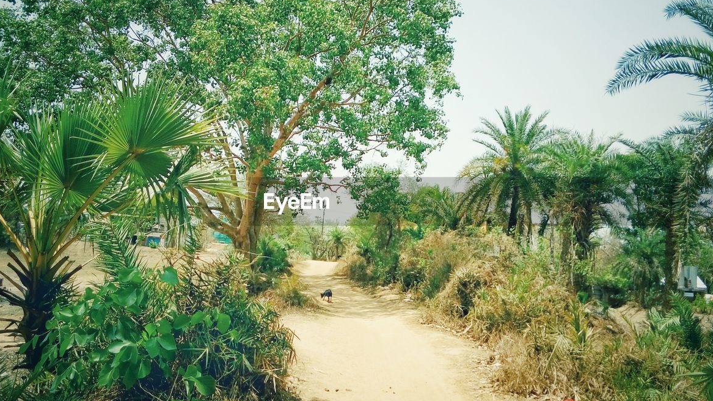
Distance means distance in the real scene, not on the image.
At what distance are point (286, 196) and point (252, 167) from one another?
167cm

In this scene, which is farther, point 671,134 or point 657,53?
point 671,134

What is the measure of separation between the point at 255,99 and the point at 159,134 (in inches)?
302

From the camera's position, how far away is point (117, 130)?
4.67 meters

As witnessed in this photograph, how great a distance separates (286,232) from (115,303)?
2162cm

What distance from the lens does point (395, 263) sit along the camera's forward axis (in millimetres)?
17584

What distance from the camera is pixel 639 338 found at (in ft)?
22.8

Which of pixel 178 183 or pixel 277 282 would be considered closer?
pixel 178 183

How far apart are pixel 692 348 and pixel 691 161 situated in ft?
11.0

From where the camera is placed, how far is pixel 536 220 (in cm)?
2437

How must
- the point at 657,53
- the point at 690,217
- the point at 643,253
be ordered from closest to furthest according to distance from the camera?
1. the point at 657,53
2. the point at 690,217
3. the point at 643,253

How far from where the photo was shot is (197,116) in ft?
18.3

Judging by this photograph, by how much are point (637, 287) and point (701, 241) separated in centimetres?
544

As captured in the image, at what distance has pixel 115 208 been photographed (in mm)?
6083

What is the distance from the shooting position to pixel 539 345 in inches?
268

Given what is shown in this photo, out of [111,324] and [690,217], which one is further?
[690,217]

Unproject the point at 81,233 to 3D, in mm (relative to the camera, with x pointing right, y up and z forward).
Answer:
(-3017, -359, 5439)

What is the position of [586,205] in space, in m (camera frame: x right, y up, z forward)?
(8.82, -0.20, 18.61)

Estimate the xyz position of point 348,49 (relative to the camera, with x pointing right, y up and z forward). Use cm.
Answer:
(-20, 390, 1264)

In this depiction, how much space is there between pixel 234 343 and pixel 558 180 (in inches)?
634

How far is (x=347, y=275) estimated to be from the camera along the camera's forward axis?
23.0m

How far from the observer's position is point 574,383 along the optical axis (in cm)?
613

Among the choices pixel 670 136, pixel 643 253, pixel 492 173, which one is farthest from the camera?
pixel 643 253
